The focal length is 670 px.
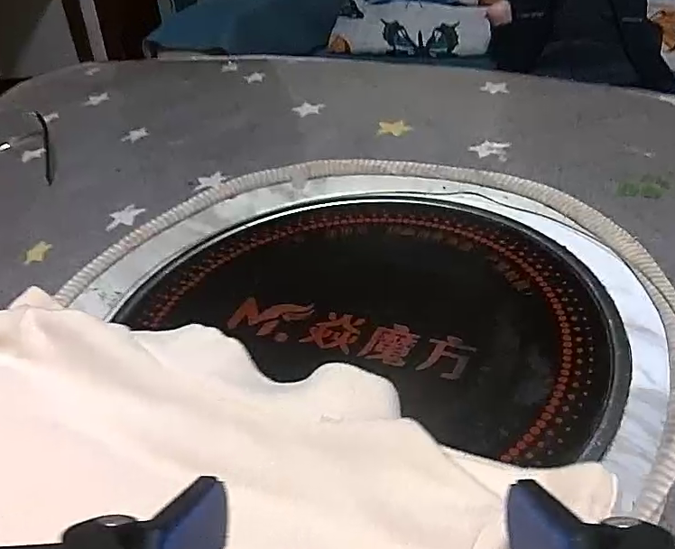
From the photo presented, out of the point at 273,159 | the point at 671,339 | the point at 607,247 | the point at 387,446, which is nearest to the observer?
the point at 387,446

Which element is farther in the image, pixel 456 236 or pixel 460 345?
pixel 456 236

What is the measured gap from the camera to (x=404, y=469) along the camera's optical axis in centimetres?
20.2

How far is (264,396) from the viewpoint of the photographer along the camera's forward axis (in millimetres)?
240

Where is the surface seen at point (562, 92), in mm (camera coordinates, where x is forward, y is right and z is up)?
(482, 170, 142)

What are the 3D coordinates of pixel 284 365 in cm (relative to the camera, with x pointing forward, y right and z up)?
(28.1, -2.2, -3.8)

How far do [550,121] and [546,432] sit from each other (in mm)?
274

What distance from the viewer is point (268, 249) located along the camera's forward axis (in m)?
0.356

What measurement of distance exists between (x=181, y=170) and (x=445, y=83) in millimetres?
219

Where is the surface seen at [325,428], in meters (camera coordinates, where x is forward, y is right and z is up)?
(0.221, -0.004, -0.051)

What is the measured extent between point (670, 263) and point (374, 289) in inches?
5.74

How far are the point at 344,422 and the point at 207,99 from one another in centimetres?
40.4

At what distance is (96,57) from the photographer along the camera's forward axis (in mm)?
2690

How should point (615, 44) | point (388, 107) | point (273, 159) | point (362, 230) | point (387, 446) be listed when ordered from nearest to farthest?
1. point (387, 446)
2. point (362, 230)
3. point (273, 159)
4. point (388, 107)
5. point (615, 44)

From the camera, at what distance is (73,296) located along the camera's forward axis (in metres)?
0.339

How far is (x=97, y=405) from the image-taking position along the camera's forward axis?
0.246 metres

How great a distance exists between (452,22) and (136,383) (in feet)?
4.994

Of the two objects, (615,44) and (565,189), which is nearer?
(565,189)

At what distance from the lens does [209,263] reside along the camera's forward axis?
0.354m

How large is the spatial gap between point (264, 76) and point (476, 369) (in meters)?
0.410

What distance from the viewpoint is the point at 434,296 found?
0.306m

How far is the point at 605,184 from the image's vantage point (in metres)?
0.364

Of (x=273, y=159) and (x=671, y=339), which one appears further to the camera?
(x=273, y=159)
